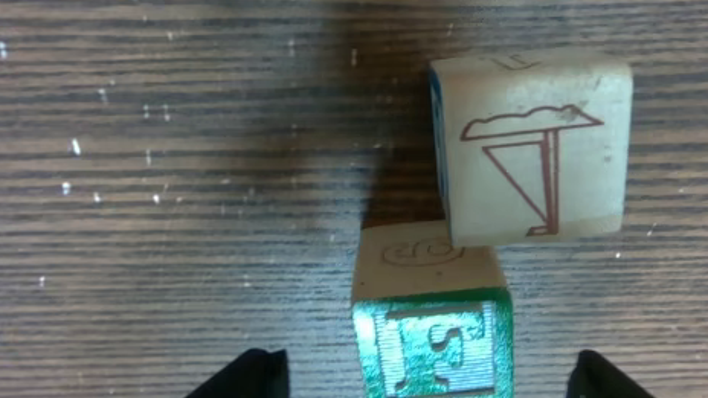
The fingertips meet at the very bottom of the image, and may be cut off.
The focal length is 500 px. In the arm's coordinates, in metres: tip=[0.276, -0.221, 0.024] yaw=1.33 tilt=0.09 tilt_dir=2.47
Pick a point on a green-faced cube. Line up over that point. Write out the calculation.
Green-faced cube: pixel (431, 299)
Where the gripper would land: (405, 378)
Error right in the image ~ 0.004 m
Error up in the image ~ 0.021 m
Image right, in the arm's axes = (cos(yaw), sin(yaw)) = (cos(1.33), sin(1.33)) = (0.238, 0.971)
Image up, in the arm's axes = (-sin(yaw), cos(yaw)) = (-0.971, 0.238)
Move = error right * image right + error up * image up = 0.004 * (0.238, 0.971) + 0.021 * (-0.971, 0.238) = (-0.019, 0.009) m
Target = tip + move = (0.276, -0.221) + (-0.019, 0.009) = (0.257, -0.212) m
Length of the move = sqrt((-0.019)**2 + 0.009**2) = 0.021 m
Lined up already (within 0.02 m)? 0.021 >= 0.02, so no
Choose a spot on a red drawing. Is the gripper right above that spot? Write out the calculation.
Red drawing: pixel (542, 124)
Where the gripper would land: (405, 378)
Error right in the image ~ 0.022 m
Error up in the image ~ 0.049 m
Image right, in the arm's axes = (cos(yaw), sin(yaw)) = (cos(1.33), sin(1.33)) = (0.238, 0.971)
Image up, in the arm's axes = (-sin(yaw), cos(yaw)) = (-0.971, 0.238)
Move = error right * image right + error up * image up = 0.022 * (0.238, 0.971) + 0.049 * (-0.971, 0.238) = (-0.042, 0.033) m
Target = tip + move = (0.276, -0.221) + (-0.042, 0.033) = (0.234, -0.188) m
Length of the move = sqrt((-0.042)**2 + 0.033**2) = 0.053 m
Lined up (within 0.02 m)? 0.053 >= 0.02, so no
